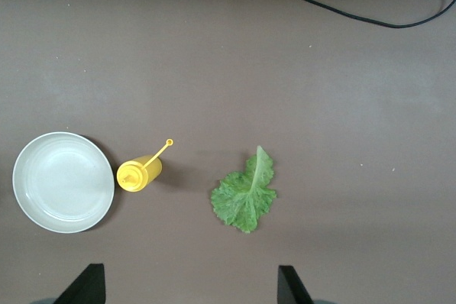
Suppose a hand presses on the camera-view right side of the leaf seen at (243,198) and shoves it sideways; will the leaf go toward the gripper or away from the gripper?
Toward the gripper.
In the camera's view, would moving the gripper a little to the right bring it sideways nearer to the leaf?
Yes.
